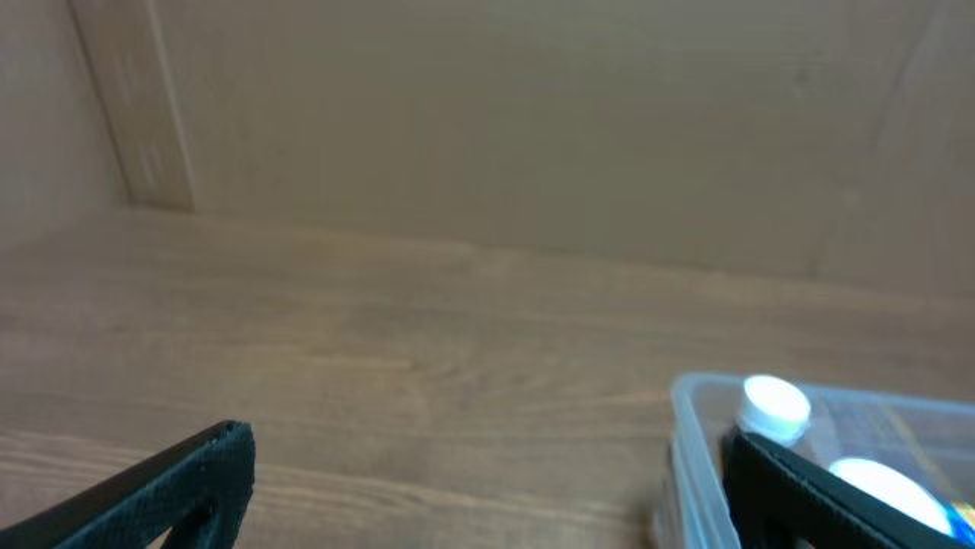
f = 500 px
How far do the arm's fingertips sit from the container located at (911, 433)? 12.5 inches in a straight line.
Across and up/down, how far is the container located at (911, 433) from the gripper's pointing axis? The gripper should go 9.7 inches right and 5.4 inches down.
